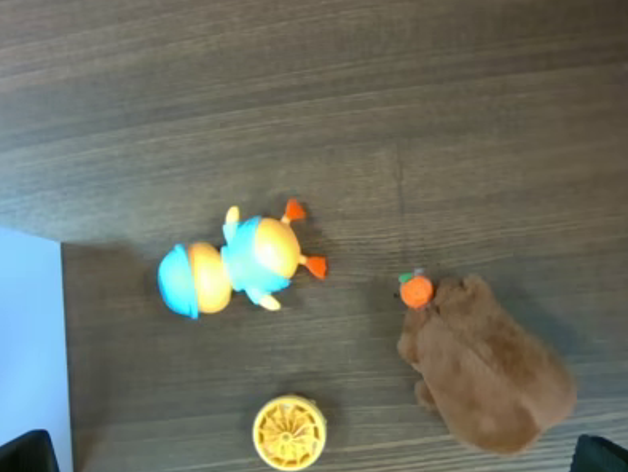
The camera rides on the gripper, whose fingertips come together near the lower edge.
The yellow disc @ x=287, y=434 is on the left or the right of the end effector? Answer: Left.
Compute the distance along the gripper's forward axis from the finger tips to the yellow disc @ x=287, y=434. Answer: 0.206 m.
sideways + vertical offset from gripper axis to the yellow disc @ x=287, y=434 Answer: Left 0.022 m and down 0.183 m.
